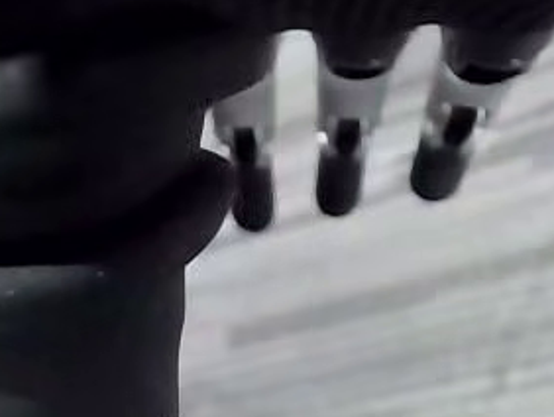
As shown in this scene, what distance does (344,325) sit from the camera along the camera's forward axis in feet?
2.044

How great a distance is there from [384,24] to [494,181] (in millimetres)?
572

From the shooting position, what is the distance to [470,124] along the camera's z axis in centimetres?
14.9

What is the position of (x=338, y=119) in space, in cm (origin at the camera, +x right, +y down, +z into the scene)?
(1.5, -2.2, 14.7)

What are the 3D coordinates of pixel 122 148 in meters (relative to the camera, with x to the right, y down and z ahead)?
(-0.014, -0.006, 0.057)

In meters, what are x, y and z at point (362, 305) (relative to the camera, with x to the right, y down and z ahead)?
(0.093, 0.104, 0.623)

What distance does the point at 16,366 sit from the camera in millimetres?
64

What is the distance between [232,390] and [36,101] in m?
0.629

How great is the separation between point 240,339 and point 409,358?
19.2 centimetres

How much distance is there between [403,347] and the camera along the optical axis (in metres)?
0.592

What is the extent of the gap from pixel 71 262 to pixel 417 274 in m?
0.583

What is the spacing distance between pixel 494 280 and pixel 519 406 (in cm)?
12.5

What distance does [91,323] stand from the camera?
0.208 ft

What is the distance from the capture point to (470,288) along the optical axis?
0.589m

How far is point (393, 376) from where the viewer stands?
58.4cm

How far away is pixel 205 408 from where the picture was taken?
0.647m

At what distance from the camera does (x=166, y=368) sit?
7.6 cm
